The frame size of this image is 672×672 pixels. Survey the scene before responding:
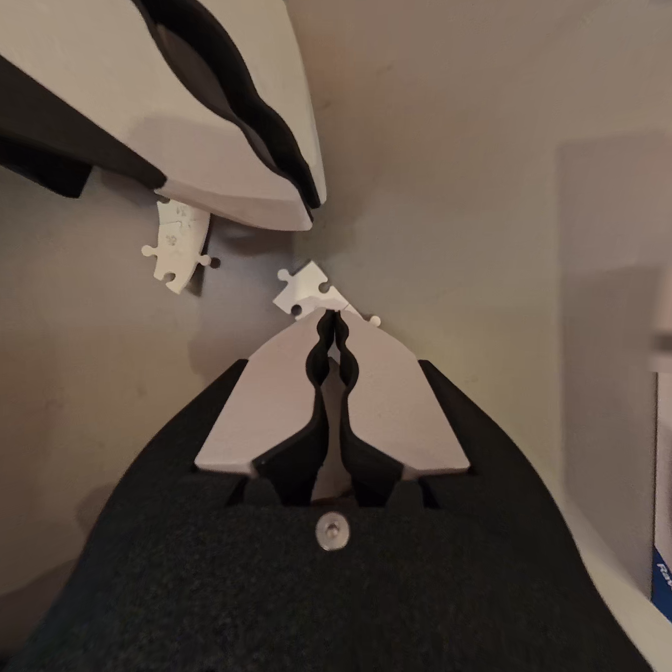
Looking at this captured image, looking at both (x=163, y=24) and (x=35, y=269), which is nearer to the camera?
(x=163, y=24)

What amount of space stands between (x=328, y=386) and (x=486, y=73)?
16.9 centimetres

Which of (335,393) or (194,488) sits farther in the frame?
(335,393)

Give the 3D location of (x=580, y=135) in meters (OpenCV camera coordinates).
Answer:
(0.116, -0.095, 0.134)

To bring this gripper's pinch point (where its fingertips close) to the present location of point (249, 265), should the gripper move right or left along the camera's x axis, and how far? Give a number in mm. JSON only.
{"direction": "left", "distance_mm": 44}

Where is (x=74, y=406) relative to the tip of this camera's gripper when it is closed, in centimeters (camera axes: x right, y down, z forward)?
(-14.5, 5.0, 1.4)

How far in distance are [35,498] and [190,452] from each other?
0.605ft

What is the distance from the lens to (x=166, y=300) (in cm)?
14.9

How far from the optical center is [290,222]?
0.348 ft

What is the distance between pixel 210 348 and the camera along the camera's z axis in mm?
151

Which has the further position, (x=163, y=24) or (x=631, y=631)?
(x=631, y=631)

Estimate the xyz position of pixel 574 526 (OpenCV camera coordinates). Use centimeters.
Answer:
(13.3, 10.6, 15.6)

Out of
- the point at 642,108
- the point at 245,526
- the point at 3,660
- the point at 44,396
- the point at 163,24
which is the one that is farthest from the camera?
the point at 3,660

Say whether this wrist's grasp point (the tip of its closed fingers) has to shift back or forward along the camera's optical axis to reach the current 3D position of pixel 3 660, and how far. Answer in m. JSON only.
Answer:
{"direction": "forward", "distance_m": 0.034}

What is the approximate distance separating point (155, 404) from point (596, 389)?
236mm

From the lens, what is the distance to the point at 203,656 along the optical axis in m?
0.037

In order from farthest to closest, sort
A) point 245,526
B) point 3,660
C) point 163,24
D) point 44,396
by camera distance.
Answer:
point 3,660
point 44,396
point 163,24
point 245,526

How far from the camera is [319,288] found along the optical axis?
0.145m

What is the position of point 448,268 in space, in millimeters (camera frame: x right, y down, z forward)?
(57, -34, 143)

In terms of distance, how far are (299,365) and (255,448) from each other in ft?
0.101

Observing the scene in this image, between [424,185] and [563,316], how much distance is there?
9.7 cm

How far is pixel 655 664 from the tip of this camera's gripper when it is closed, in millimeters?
276

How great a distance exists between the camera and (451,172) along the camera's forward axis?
0.138 m

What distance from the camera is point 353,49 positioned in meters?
0.133

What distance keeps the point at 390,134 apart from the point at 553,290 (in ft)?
0.368

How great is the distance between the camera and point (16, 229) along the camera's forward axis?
14.6cm

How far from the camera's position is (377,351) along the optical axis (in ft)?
0.322
